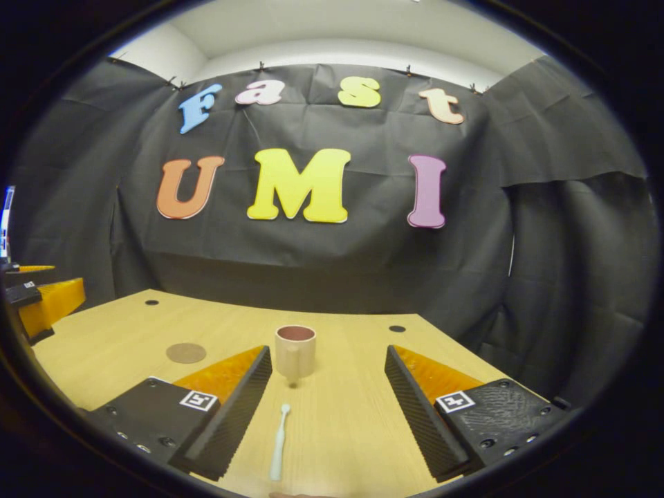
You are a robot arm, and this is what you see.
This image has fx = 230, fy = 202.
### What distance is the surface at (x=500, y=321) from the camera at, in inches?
27.7

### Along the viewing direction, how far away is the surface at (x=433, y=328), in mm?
620

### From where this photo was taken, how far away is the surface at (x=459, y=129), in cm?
70.1

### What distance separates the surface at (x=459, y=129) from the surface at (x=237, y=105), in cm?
97.6

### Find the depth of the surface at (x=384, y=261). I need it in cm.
75.2

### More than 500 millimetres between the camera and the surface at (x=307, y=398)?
Nope

